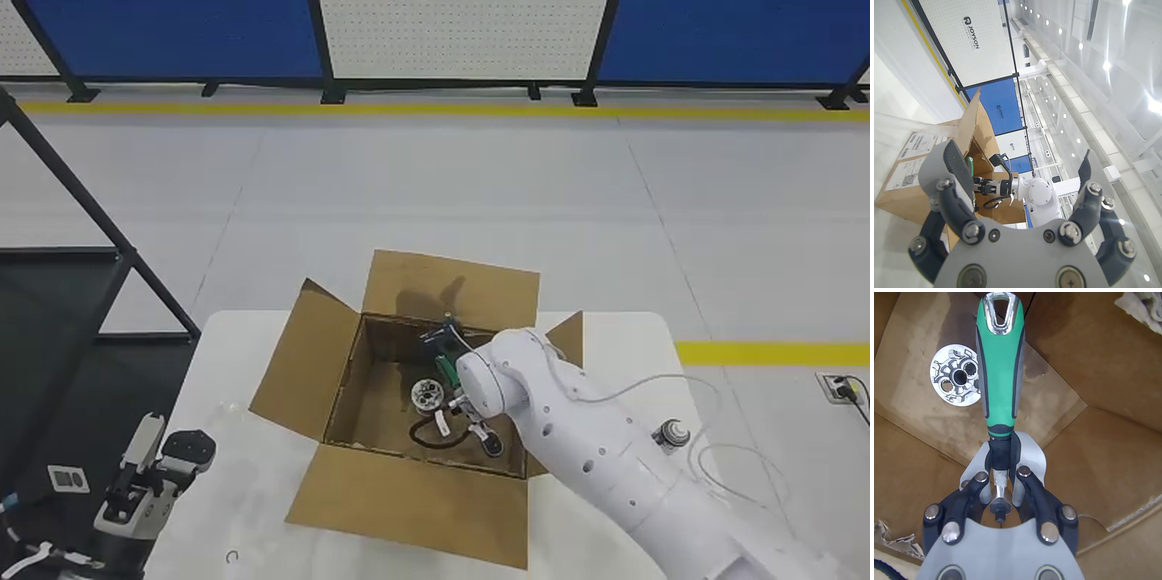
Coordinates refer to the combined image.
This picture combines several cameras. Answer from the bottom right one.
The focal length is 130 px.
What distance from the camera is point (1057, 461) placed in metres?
0.199

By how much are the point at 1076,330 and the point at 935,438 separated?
0.769 ft

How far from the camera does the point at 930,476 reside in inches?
7.33

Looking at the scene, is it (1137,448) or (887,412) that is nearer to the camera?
(1137,448)

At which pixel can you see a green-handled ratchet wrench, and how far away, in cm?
(1000,362), 7.3 cm

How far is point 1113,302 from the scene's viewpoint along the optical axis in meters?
0.049

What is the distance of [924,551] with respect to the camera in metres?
0.050

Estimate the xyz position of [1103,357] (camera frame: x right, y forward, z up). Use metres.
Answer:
(0.057, 0.087, 0.052)

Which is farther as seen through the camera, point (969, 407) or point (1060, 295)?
point (969, 407)

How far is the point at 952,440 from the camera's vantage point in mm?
217

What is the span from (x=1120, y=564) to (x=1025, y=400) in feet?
0.641

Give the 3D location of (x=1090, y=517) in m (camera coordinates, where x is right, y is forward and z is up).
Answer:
(0.067, 0.124, -0.075)

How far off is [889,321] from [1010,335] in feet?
0.637

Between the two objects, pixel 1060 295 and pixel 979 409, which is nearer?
pixel 1060 295

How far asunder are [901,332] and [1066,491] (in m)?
0.287

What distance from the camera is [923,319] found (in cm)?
14.1

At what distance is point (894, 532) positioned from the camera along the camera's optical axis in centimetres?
11.5

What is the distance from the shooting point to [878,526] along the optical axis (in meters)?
0.108
